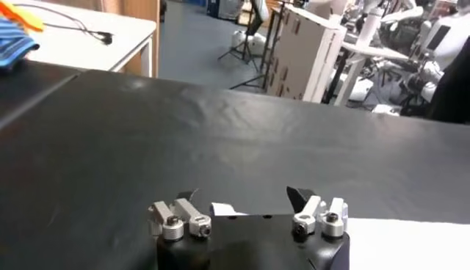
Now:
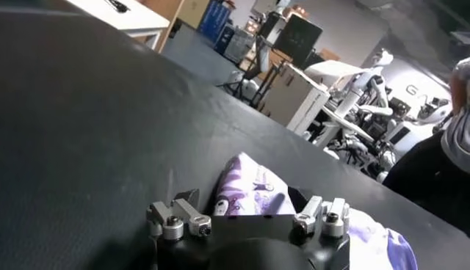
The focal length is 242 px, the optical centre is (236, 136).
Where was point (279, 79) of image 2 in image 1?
[285, 28]
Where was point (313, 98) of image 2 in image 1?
[329, 40]
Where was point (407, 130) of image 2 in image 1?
[447, 28]
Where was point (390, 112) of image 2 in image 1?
[420, 12]
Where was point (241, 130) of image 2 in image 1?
[269, 135]
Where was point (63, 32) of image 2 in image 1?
[69, 110]
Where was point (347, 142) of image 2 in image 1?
[378, 65]
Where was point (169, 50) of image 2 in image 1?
[164, 38]
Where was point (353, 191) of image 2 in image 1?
[404, 149]
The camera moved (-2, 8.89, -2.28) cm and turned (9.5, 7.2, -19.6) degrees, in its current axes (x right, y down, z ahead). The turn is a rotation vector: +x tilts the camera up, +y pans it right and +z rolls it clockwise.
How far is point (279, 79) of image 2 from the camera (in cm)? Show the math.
Same point in image 1: (285, 28)
Lens distortion: small
Corrected for the turn = (285, 28) rotated by (-9.5, -7.2, 19.6) degrees = (277, 90)
Shift in y = 90 - 79 = 11 px
Pixels from centre = 90 - 136 = -46 px
Depth = (focal length × move down - pixels from centre × move ahead) / shift = (242 × 8.89 - (-46) × (-2.28)) / 11 = (2151.38 - 104.88) / 11 = 2046.5 / 11 = 186.0 cm
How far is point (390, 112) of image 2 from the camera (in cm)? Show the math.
Same point in image 1: (420, 12)
Lens distortion: small
Corrected for the turn = (420, 12) rotated by (-9.5, -7.2, 19.6) degrees = (389, 120)
Shift in y = 120 - 112 = 8 px, too small to triangulate
Depth ≈ 257.2 cm
